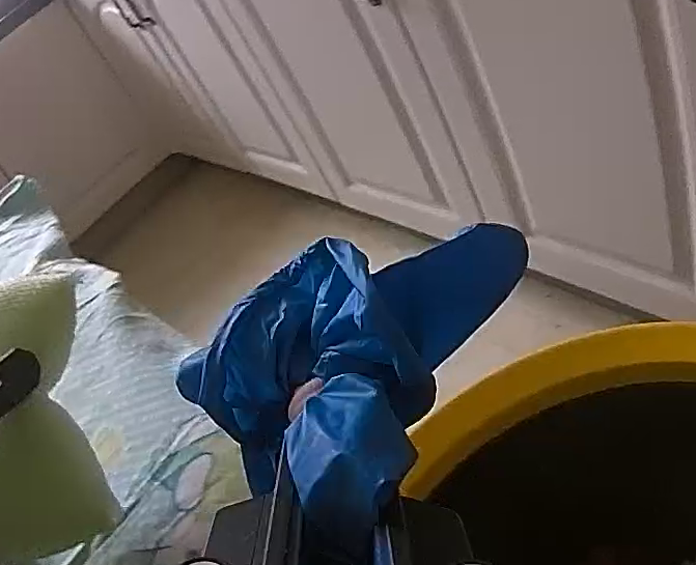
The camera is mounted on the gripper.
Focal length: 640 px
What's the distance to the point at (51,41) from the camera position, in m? 1.492 m
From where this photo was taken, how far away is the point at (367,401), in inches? 3.9 in
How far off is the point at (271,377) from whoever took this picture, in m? 0.117 m
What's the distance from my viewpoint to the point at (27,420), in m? 0.234 m
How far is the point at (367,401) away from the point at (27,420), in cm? 19.5 cm
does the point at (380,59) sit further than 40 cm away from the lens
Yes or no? Yes
